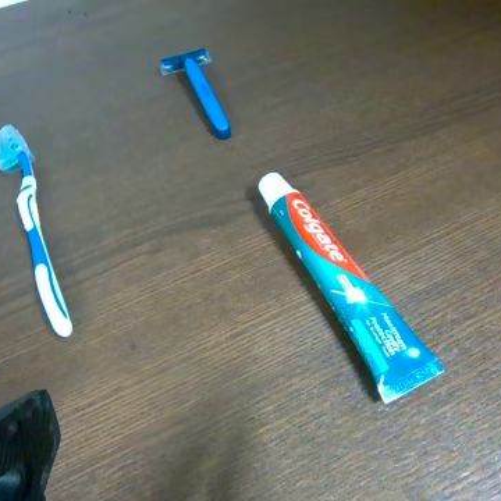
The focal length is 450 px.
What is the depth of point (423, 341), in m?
0.22
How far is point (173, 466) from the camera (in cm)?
19.5
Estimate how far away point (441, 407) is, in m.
0.20
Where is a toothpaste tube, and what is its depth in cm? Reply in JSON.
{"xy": [401, 361], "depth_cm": 20.9}
